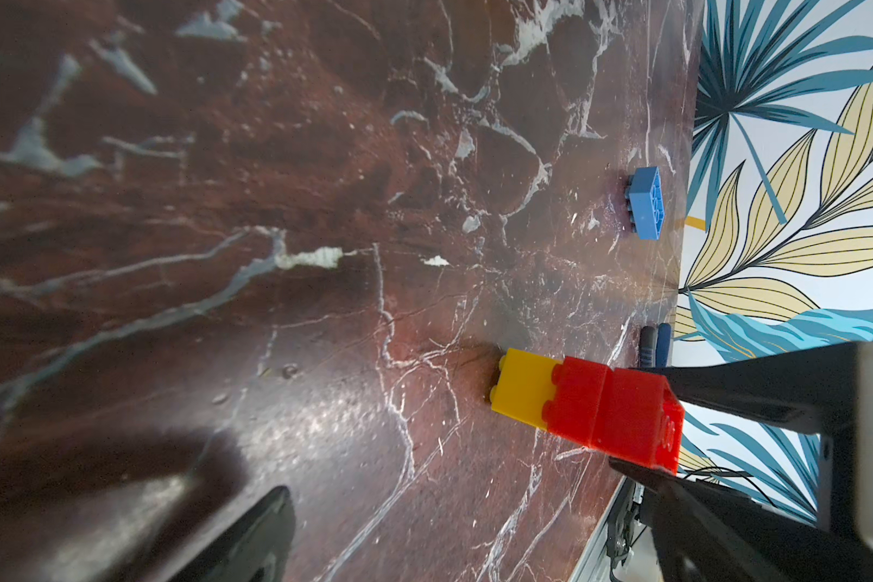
Question: Left or right of the claw is the yellow brick?
1. right
2. left
Answer: 1

Question: Teleop check — nudging the hand 4.5in forward, would it still be short of the blue block?
1. Yes
2. No
Answer: 1

Question: How far in the gripper's pointing direction does the yellow brick lie beyond the fingertips?
1. 2.9in
2. 1.6in
Answer: 1

Question: Give me the in-plane correction for aiming the gripper at the blue block.
1. 6.2in right, then 0.6in up
2. 6.2in left, then 0.6in up
Answer: 1

